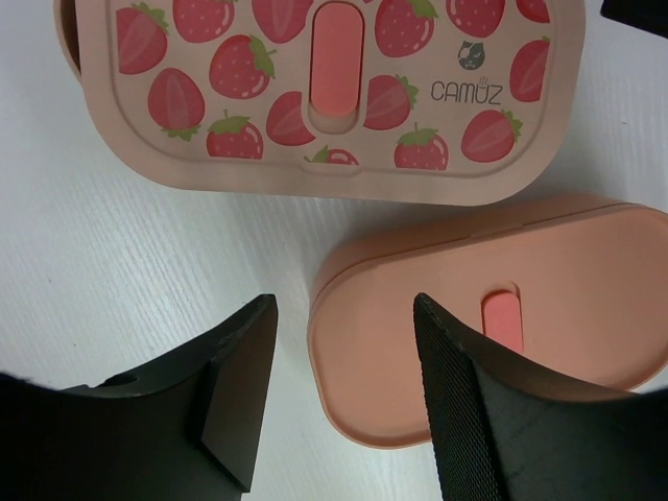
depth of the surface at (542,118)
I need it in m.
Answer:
0.158
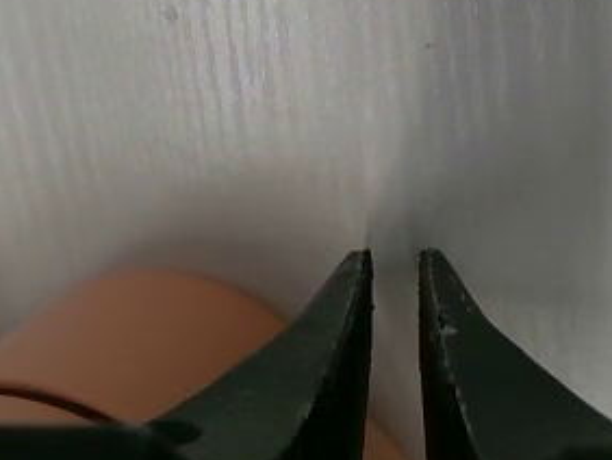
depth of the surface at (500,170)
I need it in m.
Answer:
0.136
